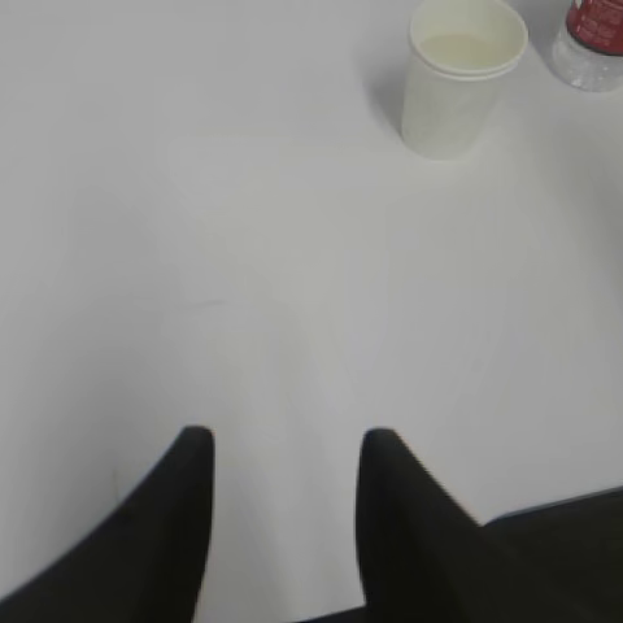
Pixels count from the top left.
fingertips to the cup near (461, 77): 31 centimetres.
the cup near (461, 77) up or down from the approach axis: Up.
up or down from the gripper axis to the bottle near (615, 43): Up.
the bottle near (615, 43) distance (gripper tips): 43 centimetres.
